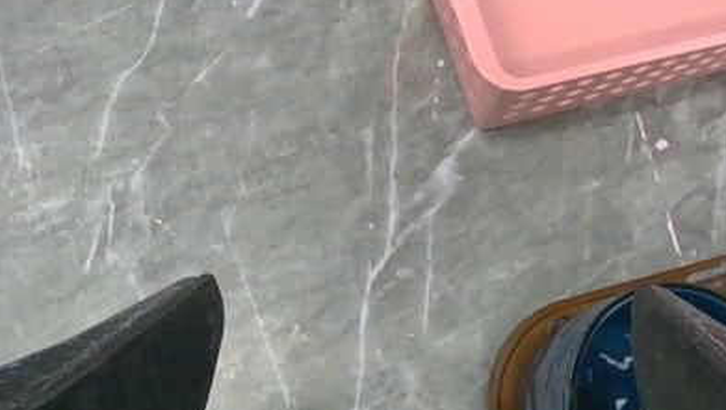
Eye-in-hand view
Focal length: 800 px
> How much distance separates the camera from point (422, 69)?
I'd say 42.4 cm.
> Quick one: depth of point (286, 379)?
Close to 38.5 cm.
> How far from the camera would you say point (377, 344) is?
Approximately 39.1 cm.
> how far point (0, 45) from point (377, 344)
It's about 23.6 cm.
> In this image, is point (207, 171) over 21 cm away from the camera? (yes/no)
Yes
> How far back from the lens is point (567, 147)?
Roughly 41.9 cm from the viewpoint.
